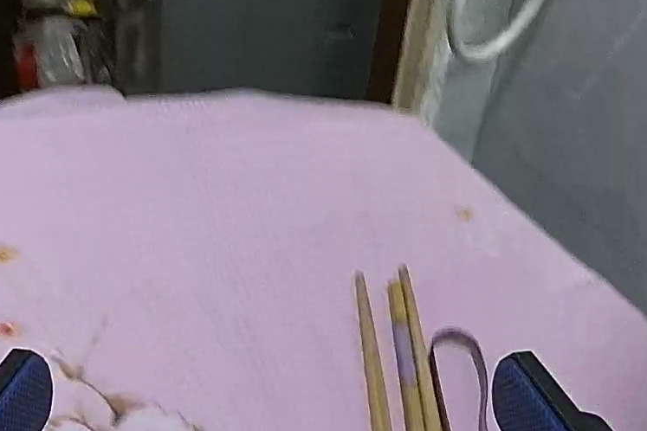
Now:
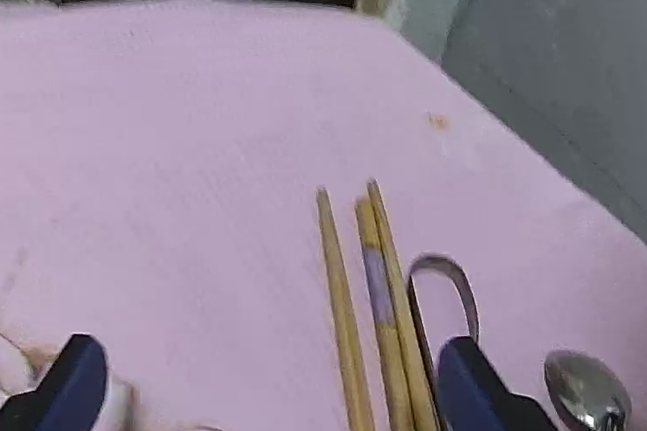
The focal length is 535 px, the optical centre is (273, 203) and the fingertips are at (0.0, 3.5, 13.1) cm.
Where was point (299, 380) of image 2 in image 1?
[336, 430]
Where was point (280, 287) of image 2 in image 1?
[322, 354]
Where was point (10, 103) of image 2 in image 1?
[88, 187]
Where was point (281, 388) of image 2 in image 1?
out of view
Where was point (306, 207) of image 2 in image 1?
[345, 288]
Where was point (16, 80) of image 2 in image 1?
[93, 167]
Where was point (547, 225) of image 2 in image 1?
[555, 305]
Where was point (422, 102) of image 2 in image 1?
[450, 195]
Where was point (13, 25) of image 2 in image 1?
[82, 112]
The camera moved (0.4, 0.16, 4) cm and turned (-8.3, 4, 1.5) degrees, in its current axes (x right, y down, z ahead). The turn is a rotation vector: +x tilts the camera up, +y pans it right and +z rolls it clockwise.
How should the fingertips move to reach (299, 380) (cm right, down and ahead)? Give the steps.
In image 1: (336, 430)
Lens distortion: too large to triangulate
Depth by eye ≈ 16.1 cm
Right of the camera ≈ 0.8 cm
Down from the camera ≈ 5.6 cm
Offset = (right, down, depth) − fingertips = (0.8, 5.6, 16.1) − (0.0, 3.5, 13.1) = (0.8, 2.1, 3.0) cm
Between the fingers? no
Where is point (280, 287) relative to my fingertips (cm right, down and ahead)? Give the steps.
In image 1: (322, 354)
Lens distortion: too large to triangulate
Depth by eye ≈ 18.8 cm
Right of the camera = (x − centre x) × depth ÷ focal length = (280 − 273) × 18.8 ÷ 535 = 0.2 cm
Down from the camera = (y − centre y) × depth ÷ focal length = (287 − 203) × 18.8 ÷ 535 = 3.0 cm
Offset = (right, down, depth) − fingertips = (0.2, 3.0, 18.8) − (0.0, 3.5, 13.1) = (0.2, -0.5, 5.7) cm
Between the fingers? no
